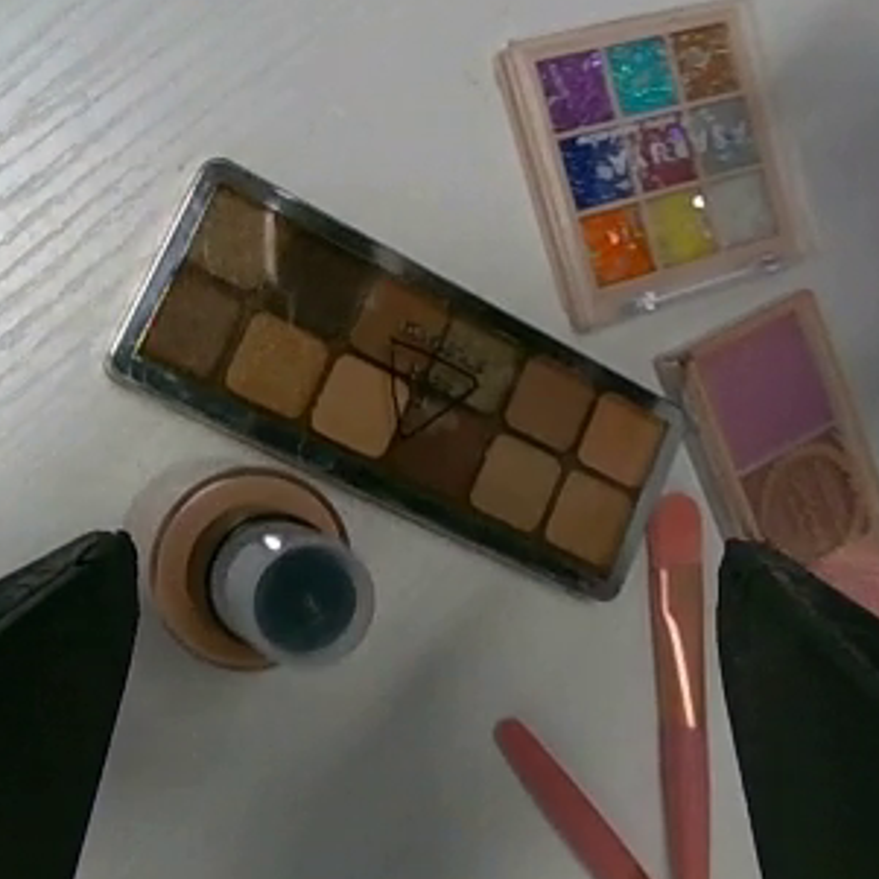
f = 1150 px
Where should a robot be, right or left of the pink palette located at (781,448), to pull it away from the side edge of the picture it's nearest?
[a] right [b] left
b
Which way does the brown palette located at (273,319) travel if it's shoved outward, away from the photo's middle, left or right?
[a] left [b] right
a
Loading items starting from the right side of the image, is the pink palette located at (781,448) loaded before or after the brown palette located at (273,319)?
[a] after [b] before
b
